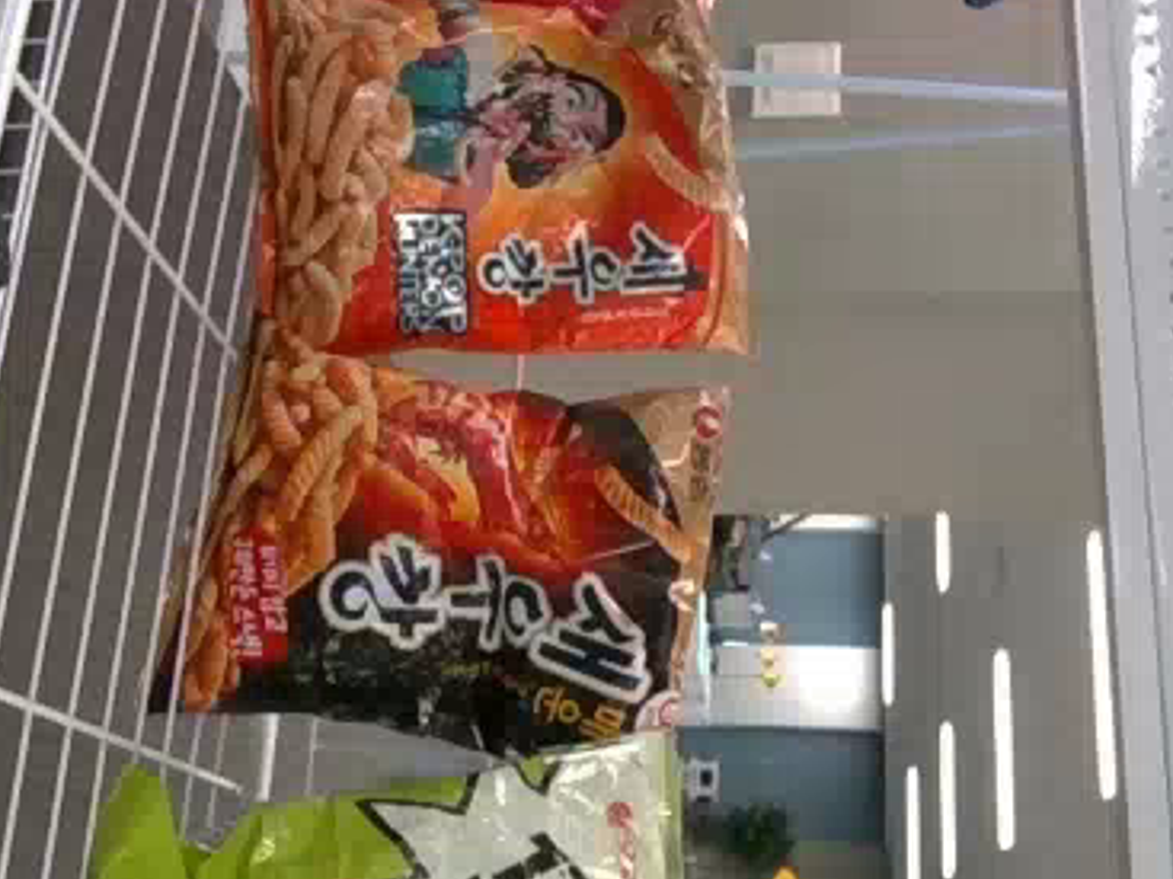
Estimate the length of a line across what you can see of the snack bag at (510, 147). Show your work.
True size ≈ 19.4 cm
Opposite edges: (263, 147), (730, 147)
Size in the image = 730 − 263 = 467 px
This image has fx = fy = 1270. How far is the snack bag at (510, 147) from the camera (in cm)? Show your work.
Distance from the camera = focal length × true size ÷ size in the image = 1270 × 19.4 ÷ 467 = 52.8 cm
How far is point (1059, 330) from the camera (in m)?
1.69
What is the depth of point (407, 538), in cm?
46.5
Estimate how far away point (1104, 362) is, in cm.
52.3
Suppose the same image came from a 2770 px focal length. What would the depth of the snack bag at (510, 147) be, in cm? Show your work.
Distance from the camera = focal length × true size ÷ size in the image = 2770 × 19.4 ÷ 467 = 115.1 cm
